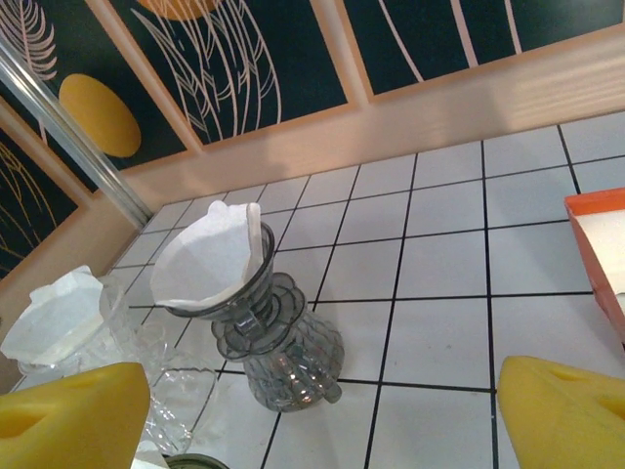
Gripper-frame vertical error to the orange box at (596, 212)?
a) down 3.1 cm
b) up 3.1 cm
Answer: a
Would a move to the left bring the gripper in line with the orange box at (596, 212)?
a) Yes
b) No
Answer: b
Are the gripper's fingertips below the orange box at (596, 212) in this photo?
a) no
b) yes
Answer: b
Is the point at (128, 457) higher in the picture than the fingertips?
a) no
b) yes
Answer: a
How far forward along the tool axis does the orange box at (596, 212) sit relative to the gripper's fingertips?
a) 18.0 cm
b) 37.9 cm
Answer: a
